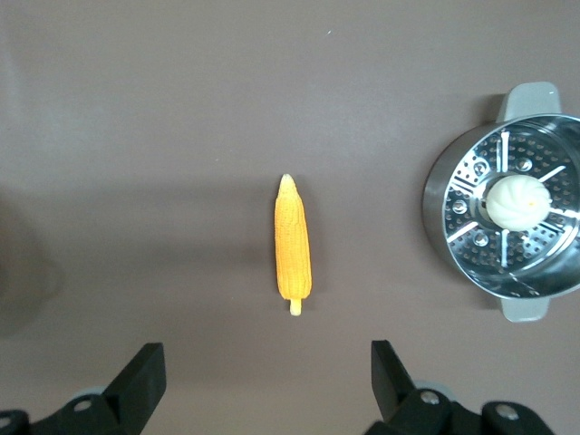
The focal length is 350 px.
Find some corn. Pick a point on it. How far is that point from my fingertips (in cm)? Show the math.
Where the fingertips would meet: pixel (269, 346), depth ≈ 16.4 cm
Corn: pixel (291, 233), depth ≈ 48.9 cm
Forward = object depth - fingertip depth = 48.9 - 16.4 = 32.5 cm
Right of the fingertips ≈ 1.0 cm
Down from the fingertips ≈ -4.0 cm
Total distance = sqrt(forward^2 + right^2 + down^2) = sqrt(32.5^2 + 1.0^2 + (-4.0)^2) = 32.8 cm
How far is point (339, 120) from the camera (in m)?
0.49
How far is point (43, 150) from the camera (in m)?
0.51
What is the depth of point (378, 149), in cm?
49.5
